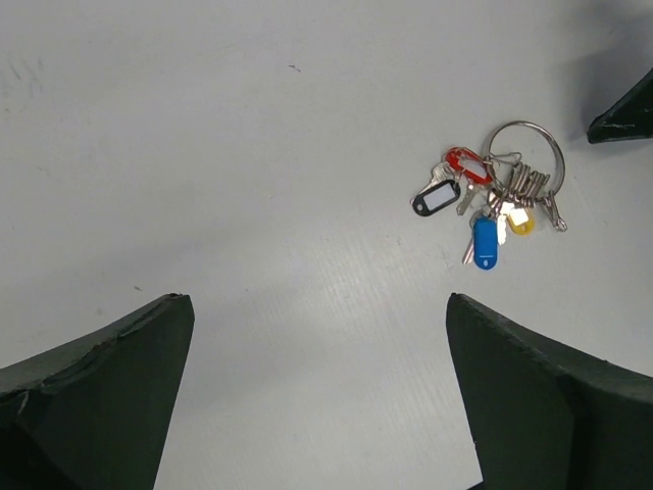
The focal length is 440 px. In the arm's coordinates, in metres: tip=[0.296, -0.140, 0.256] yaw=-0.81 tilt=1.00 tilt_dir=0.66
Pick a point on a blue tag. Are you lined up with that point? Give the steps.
Blue tag: pixel (486, 247)
Spot straight below the gripper: (281, 300)
Error right in the picture ≈ 0.182 m
Error up in the picture ≈ 0.048 m
Picture right, in the arm's axes = (cos(yaw), sin(yaw)) = (cos(-0.81), sin(-0.81)) = (0.689, -0.724)
Picture up, in the arm's axes = (-sin(yaw), cos(yaw)) = (0.724, 0.689)
Move = error right * picture right + error up * picture up = 0.182 * (0.689, -0.724) + 0.048 * (0.724, 0.689) = (0.160, -0.099) m
Goal = tip + move = (0.296, -0.140) + (0.160, -0.099) = (0.456, -0.239) m
Distance to move = sqrt(0.160^2 + (-0.099)^2) = 0.188 m
Lined up (within 0.02 m)? 0.188 >= 0.02, so no
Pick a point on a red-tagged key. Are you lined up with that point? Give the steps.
Red-tagged key: pixel (464, 162)
Spot straight below the gripper: (281, 300)
Error right in the picture ≈ 0.164 m
Error up in the picture ≈ 0.124 m
Picture right, in the arm's axes = (cos(yaw), sin(yaw)) = (cos(-0.81), sin(-0.81)) = (0.689, -0.724)
Picture up, in the arm's axes = (-sin(yaw), cos(yaw)) = (0.724, 0.689)
Move = error right * picture right + error up * picture up = 0.164 * (0.689, -0.724) + 0.124 * (0.724, 0.689) = (0.203, -0.033) m
Goal = tip + move = (0.296, -0.140) + (0.203, -0.033) = (0.499, -0.173) m
Distance to move = sqrt(0.203^2 + (-0.033)^2) = 0.206 m
Lined up (within 0.02 m)? 0.206 >= 0.02, so no
